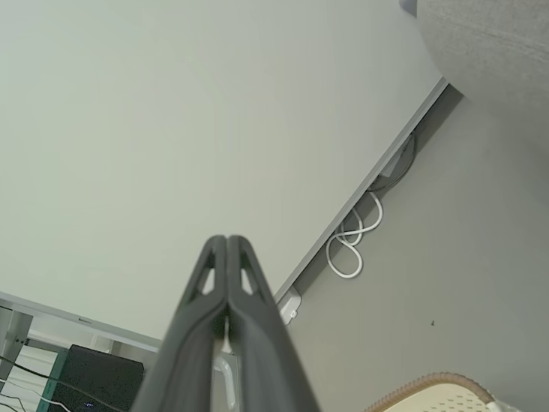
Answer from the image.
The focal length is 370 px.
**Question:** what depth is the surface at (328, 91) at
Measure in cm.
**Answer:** 70.1 centimeters

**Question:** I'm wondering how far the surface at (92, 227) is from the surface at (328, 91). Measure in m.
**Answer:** 0.559 meters

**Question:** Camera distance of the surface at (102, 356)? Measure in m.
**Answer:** 2.087 meters

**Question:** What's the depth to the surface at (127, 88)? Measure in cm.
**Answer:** 63.1 centimeters

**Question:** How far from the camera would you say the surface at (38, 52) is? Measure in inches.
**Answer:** 22.7 inches

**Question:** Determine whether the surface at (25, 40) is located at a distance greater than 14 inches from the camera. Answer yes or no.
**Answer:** yes

